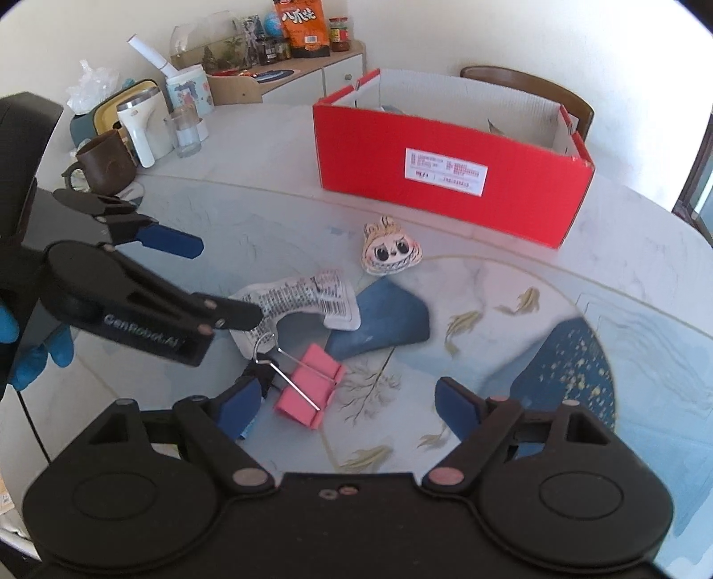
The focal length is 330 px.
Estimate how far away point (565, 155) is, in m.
0.218
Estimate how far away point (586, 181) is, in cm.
22.5
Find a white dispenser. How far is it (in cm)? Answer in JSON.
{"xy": [142, 124], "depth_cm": 41.3}
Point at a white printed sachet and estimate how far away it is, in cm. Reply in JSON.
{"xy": [303, 303], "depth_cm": 25.3}
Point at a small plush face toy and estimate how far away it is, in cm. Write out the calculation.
Pixel: (390, 254)
Edge pixels: (362, 255), (409, 236)
Size in the image = √((409 − 362)² + (255 − 236)²) = 51 px
Real size ≈ 4.4 cm
Distance from the camera = focal length × real size / size in the image = 330 × 4.4 / 51 = 28.5 cm
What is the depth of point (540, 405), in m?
0.204
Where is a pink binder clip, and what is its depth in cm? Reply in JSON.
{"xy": [311, 382], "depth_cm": 20.8}
